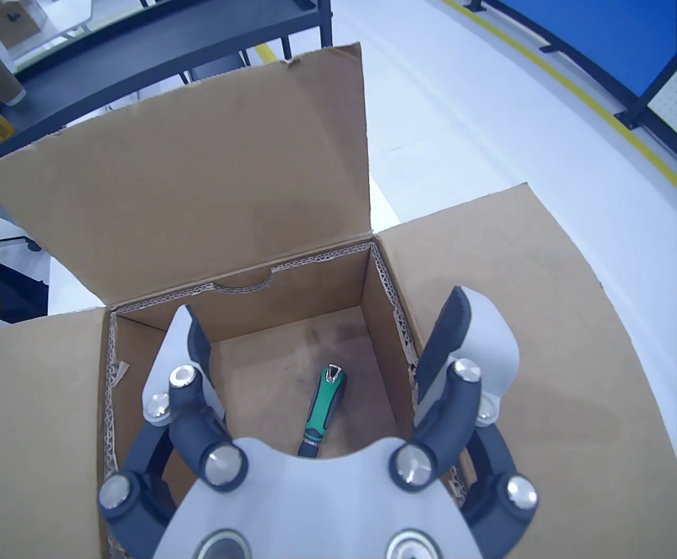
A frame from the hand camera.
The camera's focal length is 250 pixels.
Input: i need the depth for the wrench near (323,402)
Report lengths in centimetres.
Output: 27.5 cm
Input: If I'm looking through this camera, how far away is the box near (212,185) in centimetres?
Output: 15.5 cm
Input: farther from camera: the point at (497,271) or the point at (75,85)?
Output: the point at (75,85)
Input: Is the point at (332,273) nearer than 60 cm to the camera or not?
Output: yes
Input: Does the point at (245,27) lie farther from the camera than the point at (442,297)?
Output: yes
